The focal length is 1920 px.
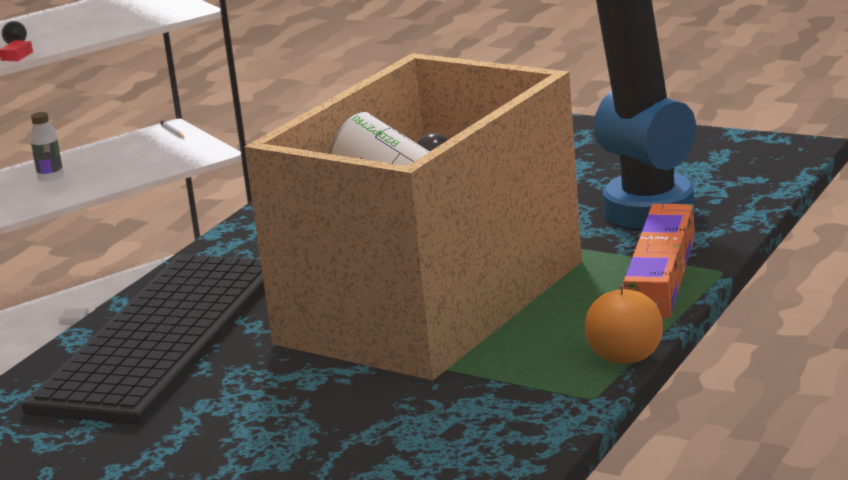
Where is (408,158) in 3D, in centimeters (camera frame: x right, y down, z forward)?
(-1.5, -8.1, 190.7)

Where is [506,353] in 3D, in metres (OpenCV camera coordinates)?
(0.083, 0.114, 1.921)

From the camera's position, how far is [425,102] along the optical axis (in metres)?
2.125

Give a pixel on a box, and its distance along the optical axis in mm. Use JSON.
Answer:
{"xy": [662, 254], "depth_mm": 2003}

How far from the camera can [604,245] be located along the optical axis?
2.142 meters

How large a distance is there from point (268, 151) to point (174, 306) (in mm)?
261

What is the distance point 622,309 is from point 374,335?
0.818 ft

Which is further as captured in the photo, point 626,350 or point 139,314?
point 139,314

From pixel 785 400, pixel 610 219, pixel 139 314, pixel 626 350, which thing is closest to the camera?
pixel 626 350

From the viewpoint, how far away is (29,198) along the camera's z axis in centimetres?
338.2

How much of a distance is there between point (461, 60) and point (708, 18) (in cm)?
290.7

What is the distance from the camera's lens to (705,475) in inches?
112.63

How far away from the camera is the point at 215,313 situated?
2.034 m

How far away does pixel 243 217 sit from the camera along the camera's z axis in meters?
2.317

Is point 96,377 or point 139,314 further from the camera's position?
point 139,314

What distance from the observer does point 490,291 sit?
1951 mm

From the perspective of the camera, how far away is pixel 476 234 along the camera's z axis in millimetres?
1911

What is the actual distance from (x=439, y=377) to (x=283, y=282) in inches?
7.54
